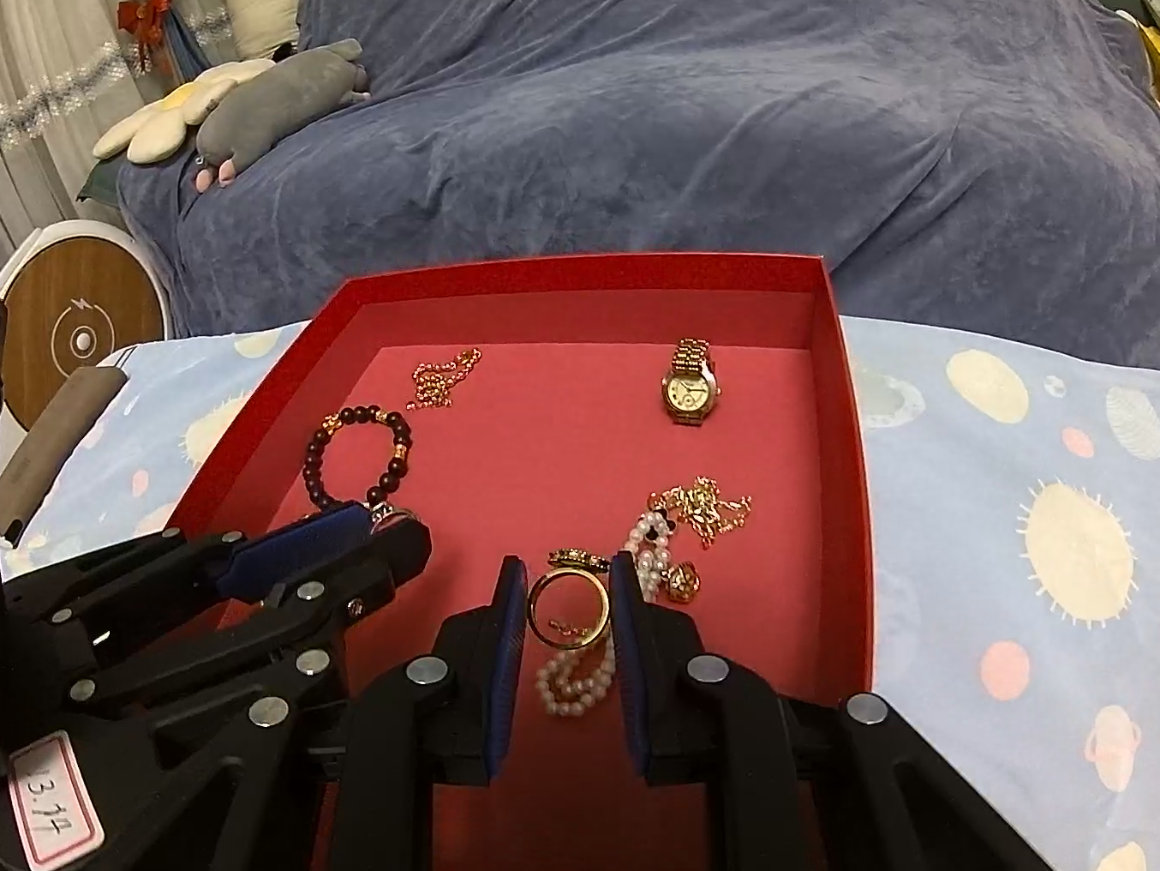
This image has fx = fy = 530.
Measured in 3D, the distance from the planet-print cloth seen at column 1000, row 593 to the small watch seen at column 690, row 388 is 15 centimetres.
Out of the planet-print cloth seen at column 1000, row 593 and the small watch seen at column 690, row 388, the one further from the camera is the small watch.
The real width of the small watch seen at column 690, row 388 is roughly 2 centimetres.
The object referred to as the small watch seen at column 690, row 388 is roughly 3 centimetres long.
